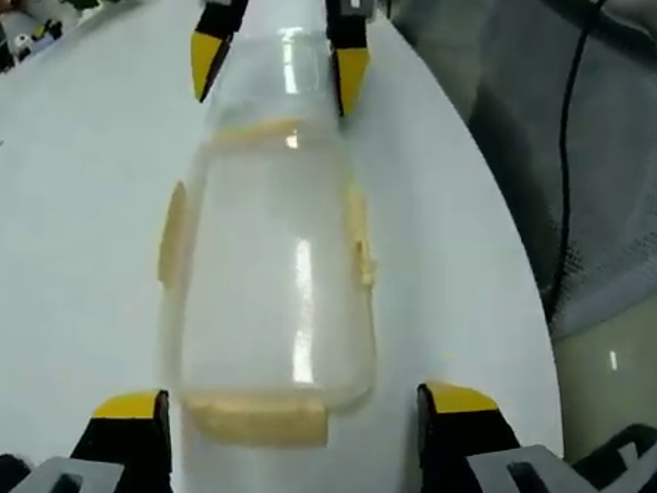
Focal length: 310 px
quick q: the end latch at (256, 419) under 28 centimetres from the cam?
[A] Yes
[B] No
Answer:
[A] Yes
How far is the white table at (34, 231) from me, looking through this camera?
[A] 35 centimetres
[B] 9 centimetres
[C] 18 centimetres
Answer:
[C] 18 centimetres
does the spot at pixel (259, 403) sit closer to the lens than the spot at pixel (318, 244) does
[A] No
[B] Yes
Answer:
[B] Yes
